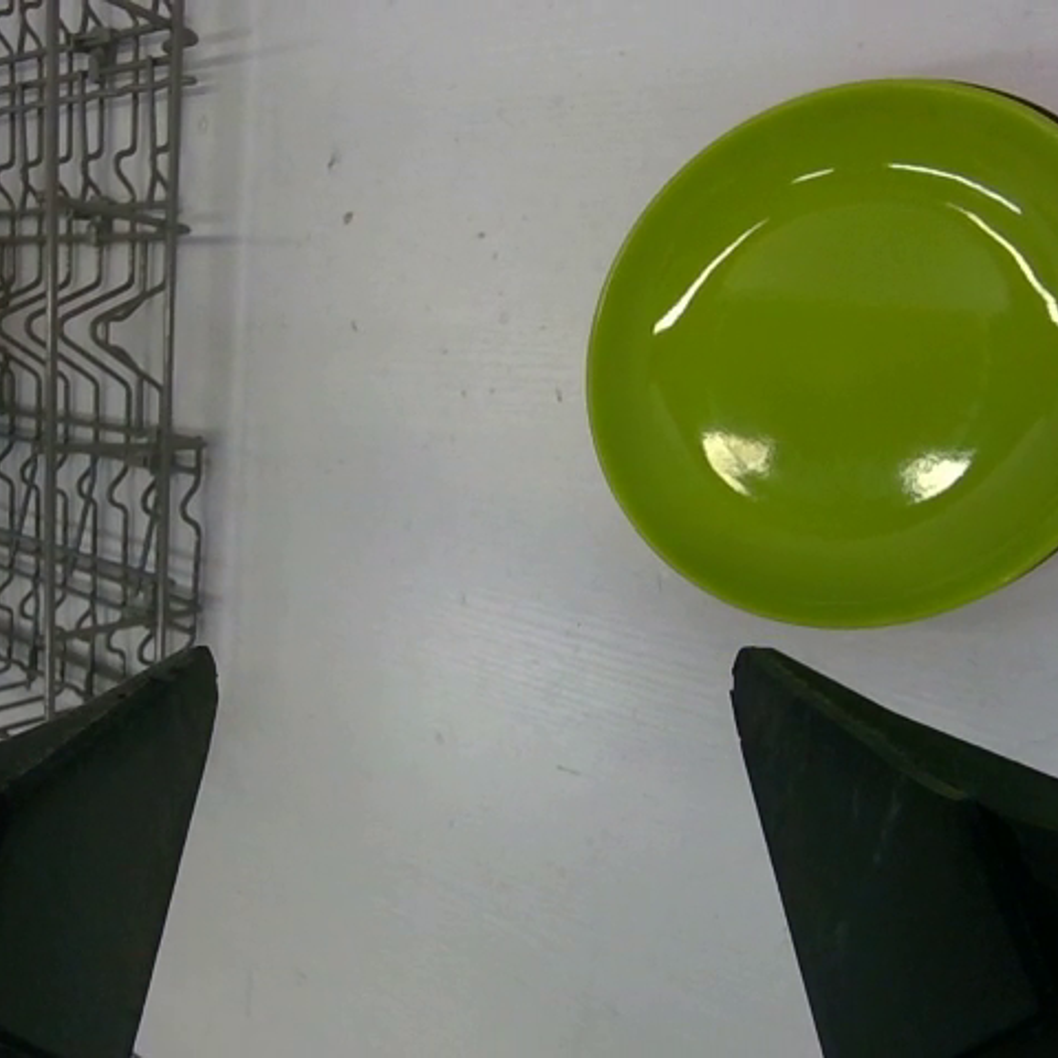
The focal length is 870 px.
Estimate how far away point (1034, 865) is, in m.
0.07
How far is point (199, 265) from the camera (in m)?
0.43
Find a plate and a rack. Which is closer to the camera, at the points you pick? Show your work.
Plate: pixel (882, 325), depth ≈ 24.9 cm
Rack: pixel (25, 571), depth ≈ 53.0 cm
Depths: 24.9 < 53.0
Closer: plate
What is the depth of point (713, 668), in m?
0.31
